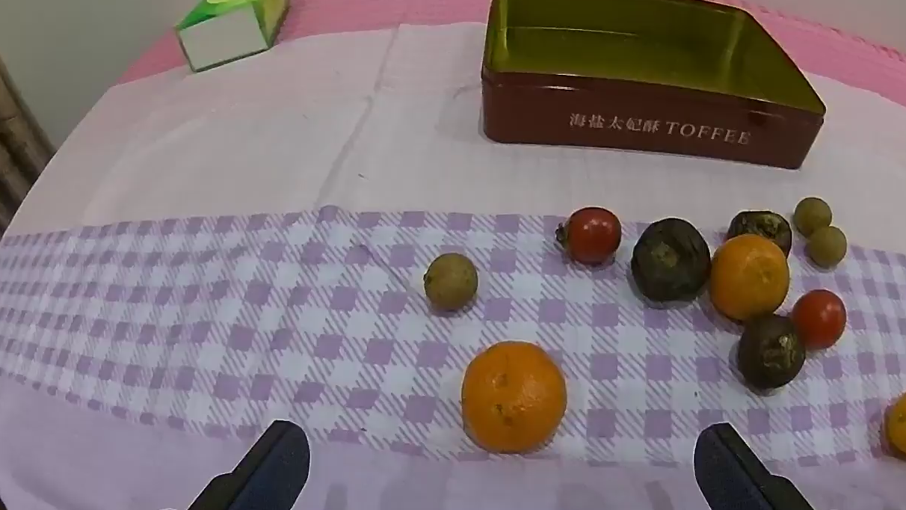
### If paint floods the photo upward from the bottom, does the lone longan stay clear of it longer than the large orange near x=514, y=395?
yes

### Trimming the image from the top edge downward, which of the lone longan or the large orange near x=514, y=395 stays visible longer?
the large orange

